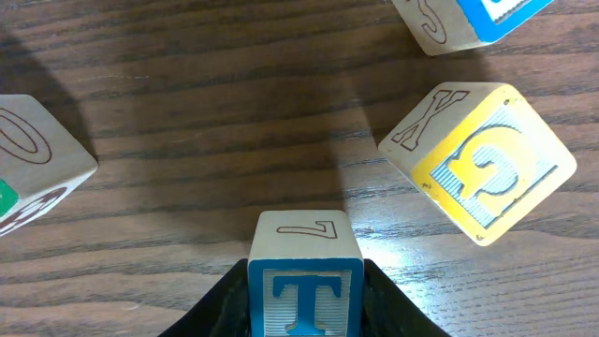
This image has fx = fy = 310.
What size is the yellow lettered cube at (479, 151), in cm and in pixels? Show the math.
Actual size ~ 4.0 cm
Edges: (426, 98), (533, 206)
Apparent size = sqrt((533 - 426)**2 + (206 - 98)**2) = 152 px
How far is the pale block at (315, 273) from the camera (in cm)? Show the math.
Actual size ~ 2.9 cm
Edges: (248, 273), (363, 273)
Apparent size = 363 - 248 = 115 px
Depth = focal length * actual size / apparent size = 310 * 2.9 / 115 = 7.8 cm
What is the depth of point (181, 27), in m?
0.089
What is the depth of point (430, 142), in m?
0.072
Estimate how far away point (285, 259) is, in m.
0.075
